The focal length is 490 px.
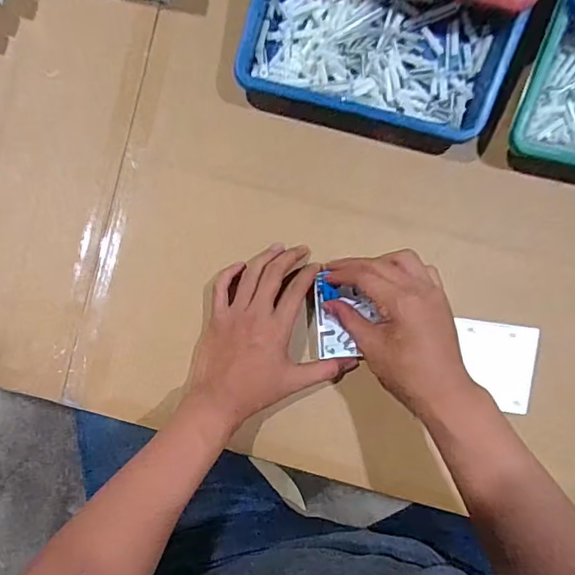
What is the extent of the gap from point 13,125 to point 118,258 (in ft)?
0.59

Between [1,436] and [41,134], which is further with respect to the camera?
[1,436]

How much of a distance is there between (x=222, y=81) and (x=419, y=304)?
29.8cm

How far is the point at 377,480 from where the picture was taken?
0.52 m

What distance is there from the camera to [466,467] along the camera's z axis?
40.6 centimetres

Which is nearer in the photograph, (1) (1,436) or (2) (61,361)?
(2) (61,361)

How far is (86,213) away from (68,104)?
0.12 metres

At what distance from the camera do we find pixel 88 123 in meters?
0.51

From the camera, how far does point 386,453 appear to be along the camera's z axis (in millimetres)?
520

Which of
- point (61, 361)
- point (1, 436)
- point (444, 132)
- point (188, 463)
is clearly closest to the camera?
point (188, 463)

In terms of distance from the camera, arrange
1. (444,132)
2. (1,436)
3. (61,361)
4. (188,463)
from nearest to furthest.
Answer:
(188,463) < (61,361) < (444,132) < (1,436)

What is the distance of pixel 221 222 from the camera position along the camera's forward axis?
51.7 cm

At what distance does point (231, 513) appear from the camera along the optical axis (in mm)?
458

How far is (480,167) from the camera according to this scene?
21.93 inches

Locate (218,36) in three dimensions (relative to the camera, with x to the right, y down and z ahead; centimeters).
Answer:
(-7.8, -24.8, 53.6)

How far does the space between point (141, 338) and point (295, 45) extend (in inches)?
12.69

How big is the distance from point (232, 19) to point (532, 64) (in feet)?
0.92

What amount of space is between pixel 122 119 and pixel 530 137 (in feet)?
1.28

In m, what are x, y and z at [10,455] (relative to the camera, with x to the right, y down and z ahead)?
(-0.719, 0.432, 1.110)

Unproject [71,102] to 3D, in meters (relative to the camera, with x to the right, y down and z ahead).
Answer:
(-0.230, -0.191, 0.511)

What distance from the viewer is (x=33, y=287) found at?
1.613 feet

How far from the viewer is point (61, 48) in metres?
0.51

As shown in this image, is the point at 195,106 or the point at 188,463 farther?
the point at 195,106
